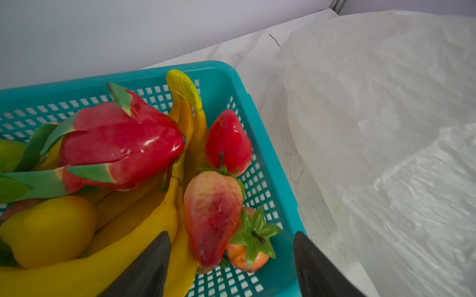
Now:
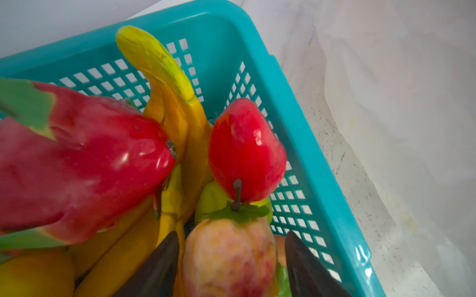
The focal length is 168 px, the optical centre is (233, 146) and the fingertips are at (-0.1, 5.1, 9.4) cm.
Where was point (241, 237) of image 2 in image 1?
[220, 176]
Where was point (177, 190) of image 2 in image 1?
[182, 166]
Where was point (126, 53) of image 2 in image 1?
[169, 81]
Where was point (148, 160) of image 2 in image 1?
[170, 140]
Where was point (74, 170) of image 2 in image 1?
[133, 135]
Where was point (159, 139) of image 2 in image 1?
[177, 131]
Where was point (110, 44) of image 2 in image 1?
[155, 77]
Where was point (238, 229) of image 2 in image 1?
[220, 174]
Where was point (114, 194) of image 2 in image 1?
[148, 155]
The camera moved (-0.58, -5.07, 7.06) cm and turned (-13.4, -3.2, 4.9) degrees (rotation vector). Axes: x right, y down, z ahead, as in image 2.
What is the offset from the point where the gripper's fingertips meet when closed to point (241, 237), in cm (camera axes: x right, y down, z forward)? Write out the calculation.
In image 1: (220, 176)
Lens distortion: small
Without the rotation = (220, 176) rotated by (13.4, 3.2, -4.9) degrees = (230, 137)
Disparity in y = 137 - 237 = -100 px
Pixels from centre = 137 - 146 = -9 px
Depth = (focal length * move down - pixels from centre * move ahead) / disparity = (168 * (-5.07) - (-9) * 7.06) / (-100) = (-851.76 - (-63.54)) / (-100) = -788.22 / (-100) = 7.9 cm
Right of the camera ~ 0.4 cm
Down from the camera ~ 4.0 cm
Offset = (right, down, depth) - fingertips = (0.4, 4.0, 7.9) - (-0.1, 5.1, 9.4) = (0.5, -1.1, -1.5) cm
Is that point where the fingertips would close? maybe
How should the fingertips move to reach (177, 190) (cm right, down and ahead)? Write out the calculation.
In image 1: (182, 166)
Lens distortion: small
Without the rotation = (182, 166) rotated by (13.4, 3.2, -4.9) degrees = (192, 130)
Disparity in y = 130 - 190 = -60 px
Pixels from centre = 130 - 146 = -16 px
Depth = (focal length * move down - pixels from centre * move ahead) / disparity = (168 * (-5.07) - (-16) * 7.06) / (-60) = (-851.76 - (-112.96)) / (-60) = -738.8 / (-60) = 12.3 cm
Right of the camera ~ -4.1 cm
Down from the camera ~ 3.0 cm
Offset = (right, down, depth) - fingertips = (-4.1, 3.0, 12.3) - (-0.1, 5.1, 9.4) = (-4.0, -2.1, 2.9) cm
Is that point where the fingertips would close? no
